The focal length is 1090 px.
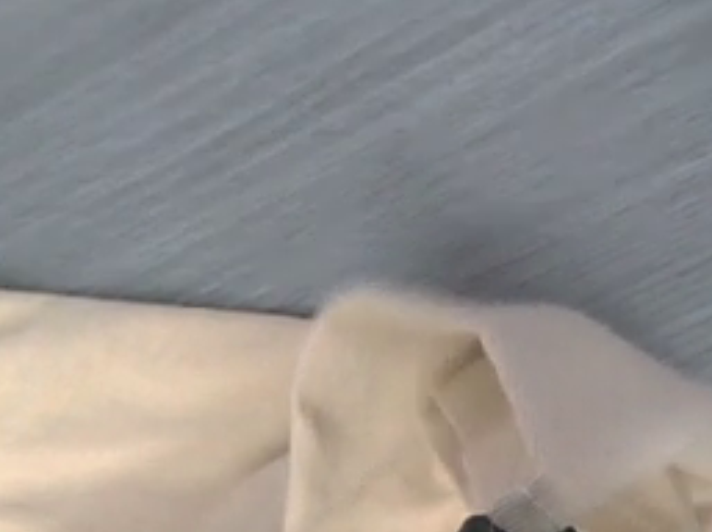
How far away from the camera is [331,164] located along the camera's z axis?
305mm

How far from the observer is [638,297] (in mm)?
280

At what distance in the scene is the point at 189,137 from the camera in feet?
1.038

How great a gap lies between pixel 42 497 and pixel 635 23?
0.211 m

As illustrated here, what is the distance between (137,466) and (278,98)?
11.0 cm

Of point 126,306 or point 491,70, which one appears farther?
point 126,306

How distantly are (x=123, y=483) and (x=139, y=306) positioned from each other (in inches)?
2.00

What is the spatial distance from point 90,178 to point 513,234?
12.1 cm

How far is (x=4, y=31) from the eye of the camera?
33.2cm

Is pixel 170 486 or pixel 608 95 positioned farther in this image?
pixel 170 486

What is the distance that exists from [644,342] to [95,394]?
0.505 ft

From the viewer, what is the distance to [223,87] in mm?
314

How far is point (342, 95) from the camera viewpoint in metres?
0.304

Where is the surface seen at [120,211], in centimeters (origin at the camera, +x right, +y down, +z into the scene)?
(-6.4, -1.4, 32.2)

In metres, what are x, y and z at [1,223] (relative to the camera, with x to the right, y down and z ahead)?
(-0.099, -0.011, 0.333)

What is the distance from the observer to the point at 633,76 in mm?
281

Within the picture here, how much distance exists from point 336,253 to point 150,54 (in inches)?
2.94

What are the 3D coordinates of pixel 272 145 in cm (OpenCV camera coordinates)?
(-2.1, -3.2, 31.0)

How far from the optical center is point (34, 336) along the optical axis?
0.323 m

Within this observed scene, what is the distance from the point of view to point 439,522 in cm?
28.7
